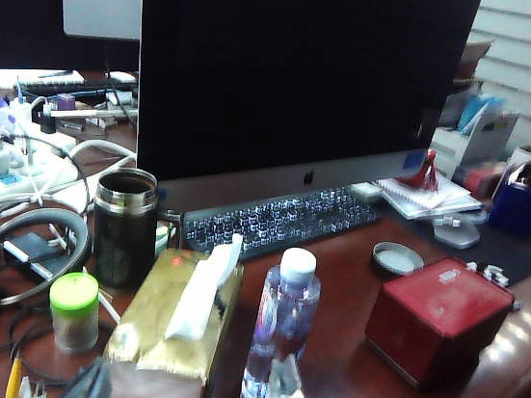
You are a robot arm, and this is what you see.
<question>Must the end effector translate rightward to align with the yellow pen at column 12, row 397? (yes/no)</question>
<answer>no</answer>
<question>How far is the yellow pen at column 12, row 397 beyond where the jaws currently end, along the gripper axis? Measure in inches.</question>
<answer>Estimated 5.2 inches.</answer>
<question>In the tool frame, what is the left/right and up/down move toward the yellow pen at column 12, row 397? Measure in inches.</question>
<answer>The gripper should go 5.9 inches left and 8.1 inches down.</answer>
